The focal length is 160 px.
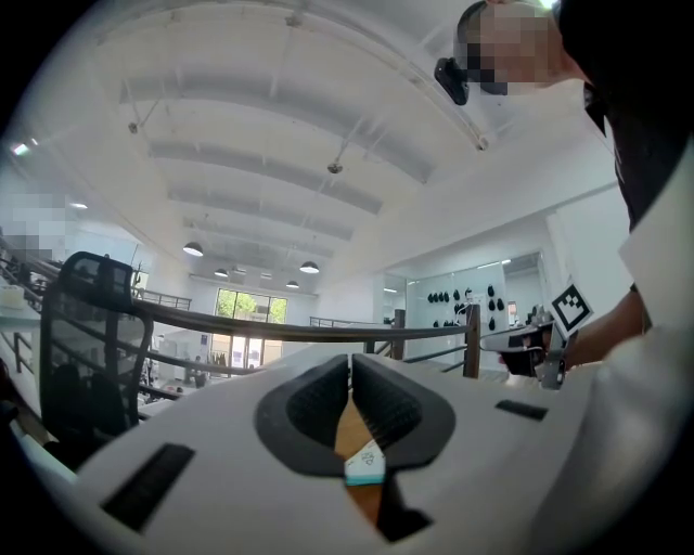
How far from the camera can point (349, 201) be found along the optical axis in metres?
3.577

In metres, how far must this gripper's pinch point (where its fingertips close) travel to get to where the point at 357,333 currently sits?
0.807

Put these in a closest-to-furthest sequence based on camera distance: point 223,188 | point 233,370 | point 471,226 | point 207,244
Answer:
point 233,370
point 471,226
point 223,188
point 207,244

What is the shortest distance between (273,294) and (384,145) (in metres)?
5.637

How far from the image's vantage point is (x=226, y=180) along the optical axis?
2.928 metres

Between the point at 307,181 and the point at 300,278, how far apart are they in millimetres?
3792

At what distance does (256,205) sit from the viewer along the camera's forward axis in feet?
12.838

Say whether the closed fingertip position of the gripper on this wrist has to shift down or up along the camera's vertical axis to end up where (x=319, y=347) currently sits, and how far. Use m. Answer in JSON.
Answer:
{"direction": "down", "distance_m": 0.983}

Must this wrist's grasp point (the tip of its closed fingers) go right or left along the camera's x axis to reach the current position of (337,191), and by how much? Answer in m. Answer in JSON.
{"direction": "left", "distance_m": 0.233}

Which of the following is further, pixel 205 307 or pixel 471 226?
pixel 205 307

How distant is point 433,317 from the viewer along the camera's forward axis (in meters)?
4.151

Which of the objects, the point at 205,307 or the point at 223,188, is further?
the point at 205,307

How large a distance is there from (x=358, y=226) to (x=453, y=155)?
306.4 cm

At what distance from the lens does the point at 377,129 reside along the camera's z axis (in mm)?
1969

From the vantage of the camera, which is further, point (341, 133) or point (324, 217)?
point (324, 217)

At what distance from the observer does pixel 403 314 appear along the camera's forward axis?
2.934 m

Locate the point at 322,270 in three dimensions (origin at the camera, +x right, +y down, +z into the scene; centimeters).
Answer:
(-99.6, -16.4, 637.2)

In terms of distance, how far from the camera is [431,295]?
4.371 meters

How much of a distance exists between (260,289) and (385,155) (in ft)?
18.632

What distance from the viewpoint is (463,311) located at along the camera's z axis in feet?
11.256

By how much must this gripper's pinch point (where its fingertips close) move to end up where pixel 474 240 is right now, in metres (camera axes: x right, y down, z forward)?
(1.790, -0.544, 1.839)

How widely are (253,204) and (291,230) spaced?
1.339m

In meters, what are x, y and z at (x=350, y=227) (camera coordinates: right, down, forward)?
(0.091, -1.440, 4.808)

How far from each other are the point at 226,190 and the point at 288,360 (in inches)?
162.94

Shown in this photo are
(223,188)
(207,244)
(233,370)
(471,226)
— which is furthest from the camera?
(207,244)

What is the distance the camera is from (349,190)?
11.400ft

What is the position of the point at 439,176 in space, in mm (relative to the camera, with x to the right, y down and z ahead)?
(1625, -1746, 2400)
